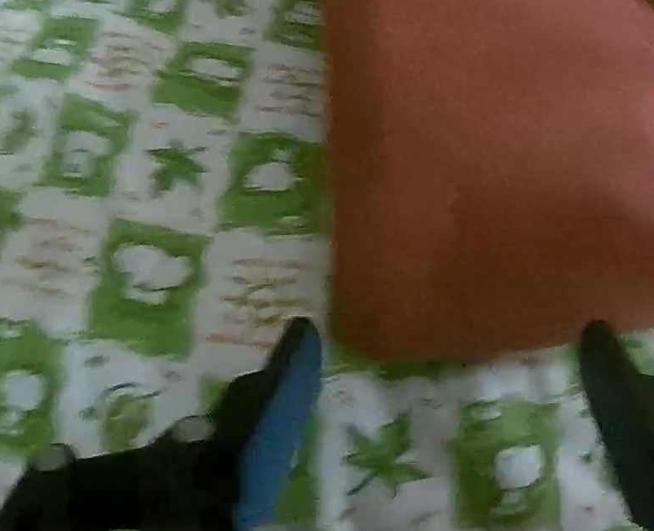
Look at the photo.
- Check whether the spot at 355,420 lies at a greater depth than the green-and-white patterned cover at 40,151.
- No.
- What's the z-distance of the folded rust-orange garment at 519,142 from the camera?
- 16.6 centimeters.
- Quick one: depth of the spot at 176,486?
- 7.5 centimeters.
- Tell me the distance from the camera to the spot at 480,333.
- 14.5 centimeters.
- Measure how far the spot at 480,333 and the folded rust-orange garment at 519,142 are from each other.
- 7.0 centimeters.
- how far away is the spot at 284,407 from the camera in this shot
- 9.7 centimeters.
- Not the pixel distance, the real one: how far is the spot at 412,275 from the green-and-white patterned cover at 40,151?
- 15.7 centimeters.
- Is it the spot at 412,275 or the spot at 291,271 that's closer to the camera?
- The spot at 412,275.
